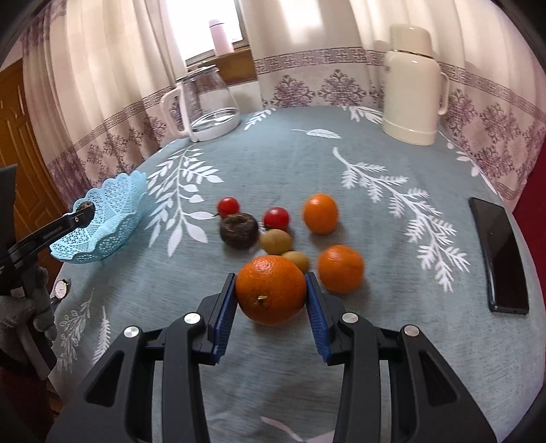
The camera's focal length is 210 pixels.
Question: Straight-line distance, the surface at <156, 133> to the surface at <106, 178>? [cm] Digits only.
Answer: 66.2

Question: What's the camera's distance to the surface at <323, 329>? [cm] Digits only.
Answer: 7.0

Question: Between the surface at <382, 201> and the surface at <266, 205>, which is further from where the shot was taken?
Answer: surface at <266, 205>

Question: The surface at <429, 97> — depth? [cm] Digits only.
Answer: 24.7

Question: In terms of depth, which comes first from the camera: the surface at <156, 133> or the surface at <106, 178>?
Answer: surface at <156, 133>

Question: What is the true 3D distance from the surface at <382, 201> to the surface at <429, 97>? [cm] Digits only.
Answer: 25.8

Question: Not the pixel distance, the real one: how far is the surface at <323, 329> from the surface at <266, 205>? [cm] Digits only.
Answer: 20.2

